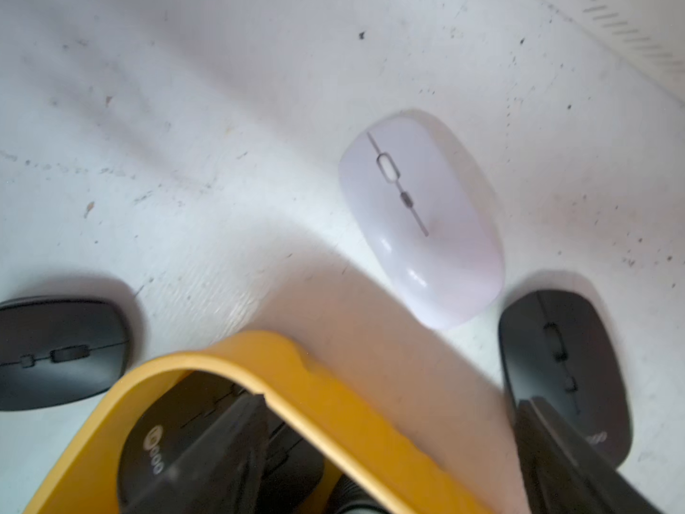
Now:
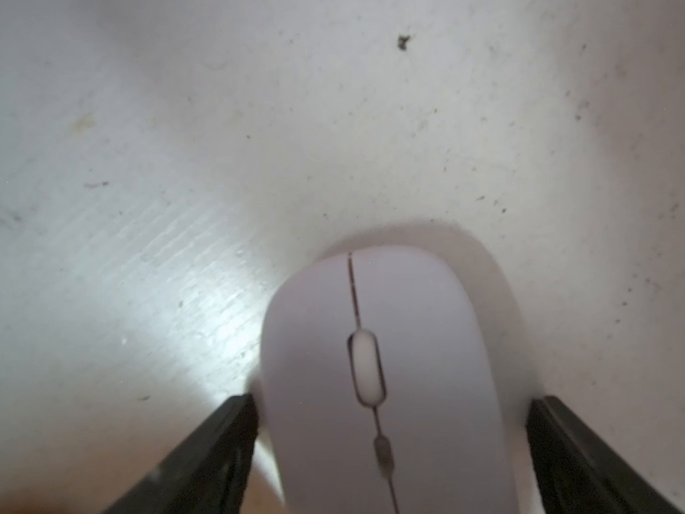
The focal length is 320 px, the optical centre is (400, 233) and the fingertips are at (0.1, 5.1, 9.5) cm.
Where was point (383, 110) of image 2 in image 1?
[362, 69]
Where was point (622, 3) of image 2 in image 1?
out of view
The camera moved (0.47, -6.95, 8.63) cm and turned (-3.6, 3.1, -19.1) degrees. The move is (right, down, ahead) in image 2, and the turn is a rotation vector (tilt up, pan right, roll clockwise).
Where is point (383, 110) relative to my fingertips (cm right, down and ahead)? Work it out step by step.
In image 1: (362, 69)
Lens distortion: small, but non-square pixels can throw off triangulation
Depth by eye ≈ 8.7 cm
Right of the camera ≈ -0.5 cm
Down from the camera ≈ -3.1 cm
Offset = (right, down, depth) − fingertips = (-0.5, -3.1, 8.7) − (0.1, 5.1, 9.5) = (-0.6, -8.2, -0.8) cm
Is that point where the fingertips would close? no
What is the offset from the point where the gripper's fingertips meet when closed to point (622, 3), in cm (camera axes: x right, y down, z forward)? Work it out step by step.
In image 1: out of view, so can't triangulate
Depth by eye ≈ 8.4 cm
Right of the camera ≈ 5.8 cm
Down from the camera ≈ -5.6 cm
Offset = (right, down, depth) − fingertips = (5.8, -5.6, 8.4) − (0.1, 5.1, 9.5) = (5.7, -10.7, -1.1) cm
Is that point where the fingertips would close? no
